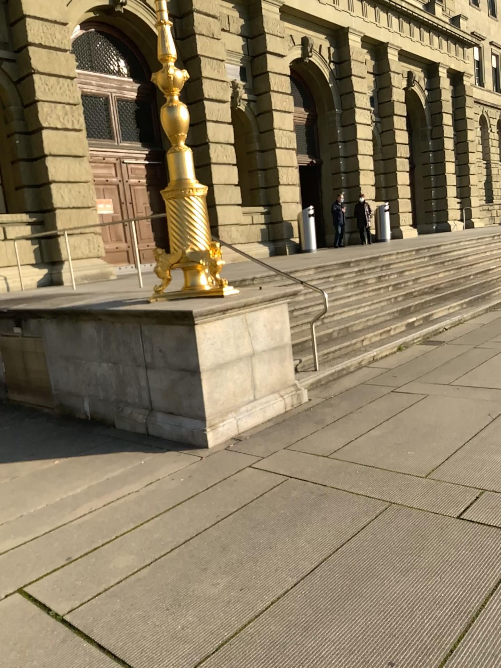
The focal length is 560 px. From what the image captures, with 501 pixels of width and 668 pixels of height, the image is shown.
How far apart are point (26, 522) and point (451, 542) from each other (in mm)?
2444

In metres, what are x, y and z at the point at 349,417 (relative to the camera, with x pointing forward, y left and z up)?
(4.75, -0.85, -0.77)

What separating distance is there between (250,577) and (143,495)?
1248 mm

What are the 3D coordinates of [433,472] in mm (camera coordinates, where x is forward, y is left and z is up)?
(3496, -1148, -909)

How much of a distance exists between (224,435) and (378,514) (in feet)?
6.44

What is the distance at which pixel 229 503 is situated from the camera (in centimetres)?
340

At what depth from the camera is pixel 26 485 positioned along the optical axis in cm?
394

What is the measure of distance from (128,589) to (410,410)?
2.88 m

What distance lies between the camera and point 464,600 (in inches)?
89.3

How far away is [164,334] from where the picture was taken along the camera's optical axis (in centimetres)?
475

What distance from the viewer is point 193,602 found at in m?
2.47

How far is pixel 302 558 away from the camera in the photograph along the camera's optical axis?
2715mm

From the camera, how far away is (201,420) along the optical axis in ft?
15.2

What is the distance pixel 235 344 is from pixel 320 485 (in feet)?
5.65

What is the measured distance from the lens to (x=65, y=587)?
106 inches

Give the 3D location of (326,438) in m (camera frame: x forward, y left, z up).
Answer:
(4.35, -0.60, -0.87)

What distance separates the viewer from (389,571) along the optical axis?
2.53m
